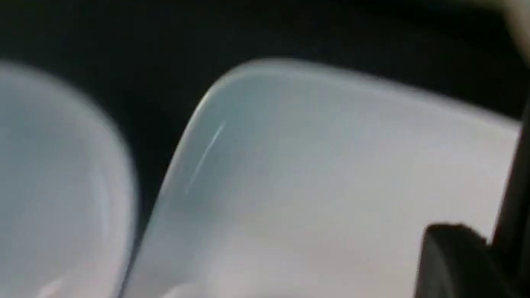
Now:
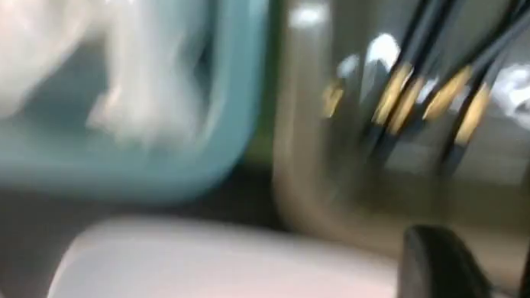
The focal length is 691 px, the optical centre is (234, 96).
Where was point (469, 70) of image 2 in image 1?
out of view
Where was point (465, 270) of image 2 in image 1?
on the gripper
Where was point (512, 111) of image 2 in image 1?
out of view
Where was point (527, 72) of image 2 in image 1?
out of view
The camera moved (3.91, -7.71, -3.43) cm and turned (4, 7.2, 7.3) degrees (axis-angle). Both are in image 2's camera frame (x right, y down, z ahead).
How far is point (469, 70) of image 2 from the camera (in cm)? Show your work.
Match in image 1: out of view, so can't triangulate
Depth by eye ≈ 30.7 cm
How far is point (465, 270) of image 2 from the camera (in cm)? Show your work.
Match in image 1: it moves with the camera, so can't triangulate
Depth by eye ≈ 9.1 cm
